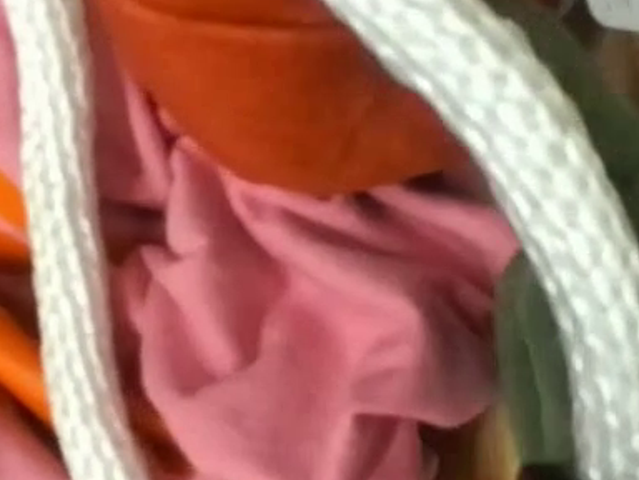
The nearer to the camera, of the spot at [408, 200] and the spot at [242, 75], is the spot at [242, 75].
The spot at [343, 315] and the spot at [302, 295] are 9 millimetres apart.
Comparing the spot at [373, 250] with the spot at [29, 474], the object at greater depth is the spot at [29, 474].
The spot at [343, 315] appears at a camera distance of 214 millimetres.
The z-distance from the camera to the spot at [140, 180] is 234 millimetres.
The photo places the spot at [302, 295] at a depth of 218 millimetres.
Taking depth into account, the spot at [373, 250] and the spot at [408, 200] are 11 millimetres apart.
The distance from the spot at [140, 180] to the spot at [29, 474] is 66 millimetres.
